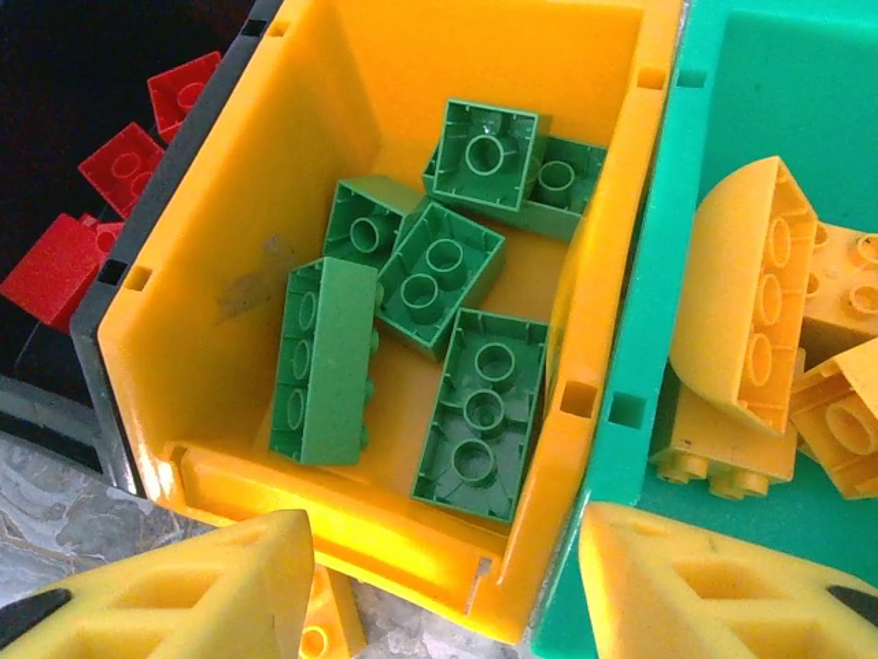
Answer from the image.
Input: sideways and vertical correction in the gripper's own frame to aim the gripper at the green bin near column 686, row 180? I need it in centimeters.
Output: Move the gripper 5.7 centimeters to the right and 5.0 centimeters up.
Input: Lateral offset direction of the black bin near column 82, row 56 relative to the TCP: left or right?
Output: For the black bin near column 82, row 56, it's left.
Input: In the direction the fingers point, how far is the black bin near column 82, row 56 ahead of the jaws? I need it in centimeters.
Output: I'd say 18.4 centimeters.
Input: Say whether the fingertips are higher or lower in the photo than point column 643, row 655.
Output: The fingertips are higher in the photo.
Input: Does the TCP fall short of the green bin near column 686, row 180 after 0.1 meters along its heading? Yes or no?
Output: No
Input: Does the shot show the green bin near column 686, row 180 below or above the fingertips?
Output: The green bin near column 686, row 180 appears above the fingertips in the shot.
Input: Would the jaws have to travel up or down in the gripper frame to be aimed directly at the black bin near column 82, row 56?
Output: In the tool frame, the vertical direction toward the black bin near column 82, row 56 is up.
